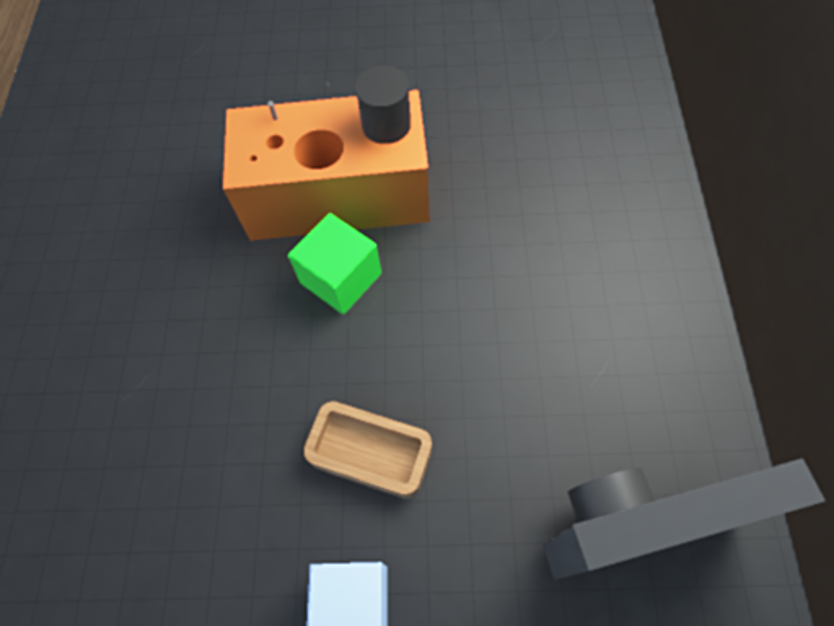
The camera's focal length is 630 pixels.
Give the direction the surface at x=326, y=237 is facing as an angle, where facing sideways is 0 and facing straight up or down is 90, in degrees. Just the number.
90
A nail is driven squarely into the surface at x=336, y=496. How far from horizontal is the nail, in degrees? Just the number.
90
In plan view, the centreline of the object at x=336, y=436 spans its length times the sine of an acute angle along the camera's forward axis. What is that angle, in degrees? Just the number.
19
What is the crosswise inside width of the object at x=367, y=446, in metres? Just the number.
0.03
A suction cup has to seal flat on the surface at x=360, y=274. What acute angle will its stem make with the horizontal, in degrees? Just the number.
1
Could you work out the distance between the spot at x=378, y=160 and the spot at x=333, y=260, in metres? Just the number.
0.08
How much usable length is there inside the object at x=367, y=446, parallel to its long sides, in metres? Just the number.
0.07
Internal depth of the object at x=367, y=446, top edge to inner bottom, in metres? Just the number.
0.01
